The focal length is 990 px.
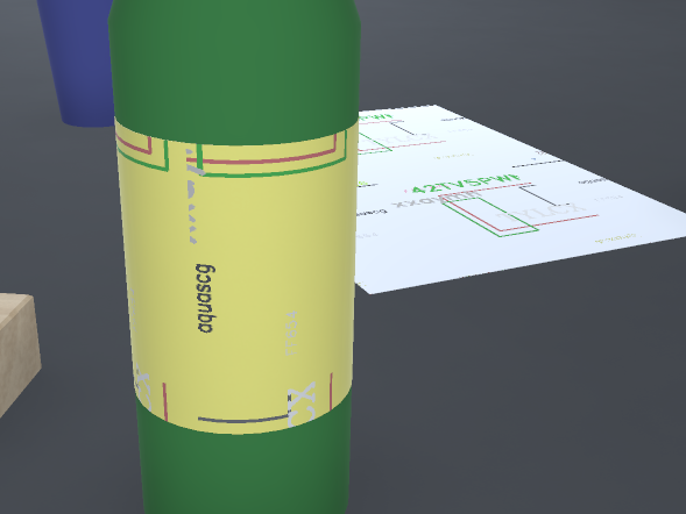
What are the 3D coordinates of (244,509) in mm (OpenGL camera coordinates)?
(-26, -66, -259)

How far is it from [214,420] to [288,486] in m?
0.03

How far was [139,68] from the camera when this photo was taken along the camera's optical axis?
223mm

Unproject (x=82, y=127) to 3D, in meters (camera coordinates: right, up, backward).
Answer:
(-0.175, 0.087, -0.675)

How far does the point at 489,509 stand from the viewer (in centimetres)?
28.7

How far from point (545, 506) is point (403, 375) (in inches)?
3.47

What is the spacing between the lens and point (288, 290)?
239 millimetres

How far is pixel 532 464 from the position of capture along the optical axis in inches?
12.19

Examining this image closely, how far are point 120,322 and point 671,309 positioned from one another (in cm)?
23.1

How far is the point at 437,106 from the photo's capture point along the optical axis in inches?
29.83

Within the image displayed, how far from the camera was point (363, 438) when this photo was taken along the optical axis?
0.32m

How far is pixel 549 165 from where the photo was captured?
2.025ft

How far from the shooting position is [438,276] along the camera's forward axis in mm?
449

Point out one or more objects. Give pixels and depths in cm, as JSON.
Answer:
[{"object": "cup", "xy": [79, 44], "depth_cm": 64.9}]
